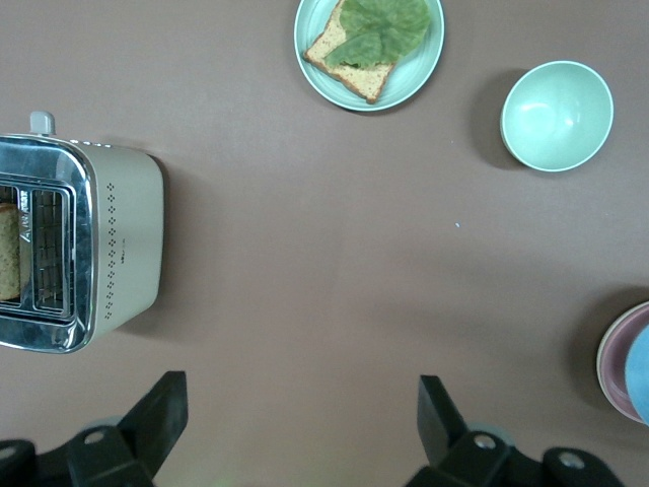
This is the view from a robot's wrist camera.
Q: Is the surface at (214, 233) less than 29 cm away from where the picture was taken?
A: No.
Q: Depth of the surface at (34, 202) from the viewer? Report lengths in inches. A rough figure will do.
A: Roughly 18 in.
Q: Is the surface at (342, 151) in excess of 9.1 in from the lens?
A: Yes.
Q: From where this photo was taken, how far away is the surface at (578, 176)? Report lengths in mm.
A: Roughly 545 mm.
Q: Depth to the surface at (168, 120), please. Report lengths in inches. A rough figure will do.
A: Roughly 23 in.
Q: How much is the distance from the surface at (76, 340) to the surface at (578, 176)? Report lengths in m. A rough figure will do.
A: Roughly 0.69 m.
